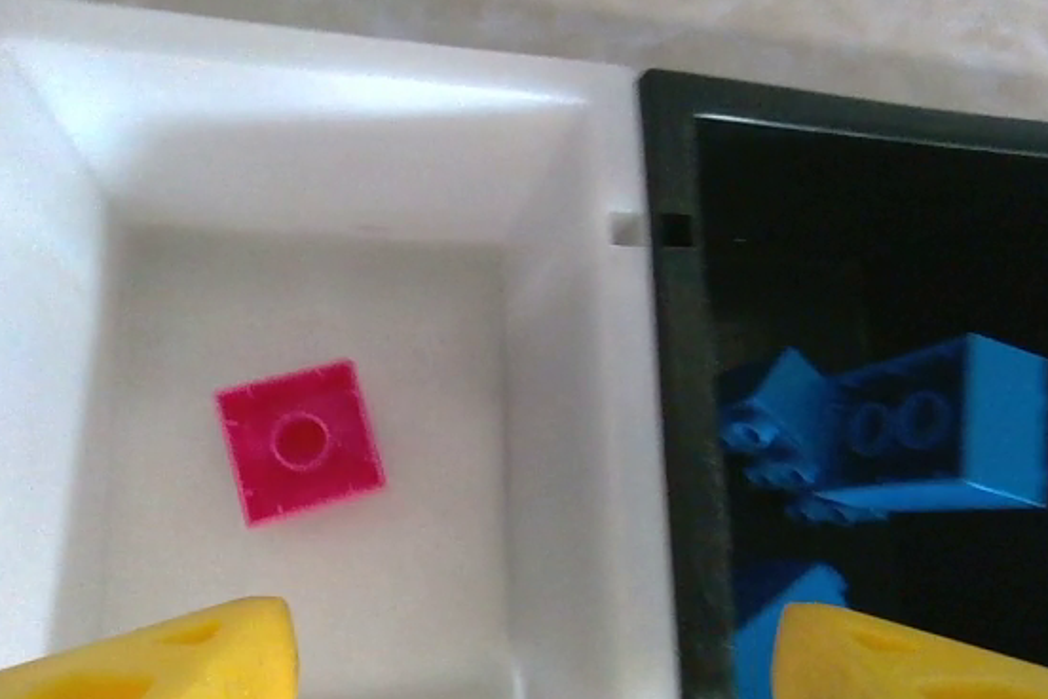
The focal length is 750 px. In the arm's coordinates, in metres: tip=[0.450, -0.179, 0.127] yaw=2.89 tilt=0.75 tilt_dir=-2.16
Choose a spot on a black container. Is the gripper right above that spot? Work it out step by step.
Black container: at (667, 380)
Spot straight below the gripper: (412, 594)
Offset right in the picture ≈ 0.034 m
Offset up in the picture ≈ 0.042 m
Picture right, in the arm's axes = (cos(yaw), sin(yaw)) = (cos(2.89), sin(2.89)) = (-0.969, 0.249)
Picture up, in the arm's axes = (-sin(yaw), cos(yaw)) = (-0.249, -0.969)
Move = offset right × picture right + offset up × picture up = 0.034 × (-0.969, 0.249) + 0.042 × (-0.249, -0.969) = (-0.043, -0.032) m
Target = tip + move = (0.450, -0.179) + (-0.043, -0.032) = (0.407, -0.211) m
Distance to move = √((-0.043)² + (-0.032)²) = 0.054 m
Lined up (within 0.02 m)? 0.054 ≥ 0.02, so no
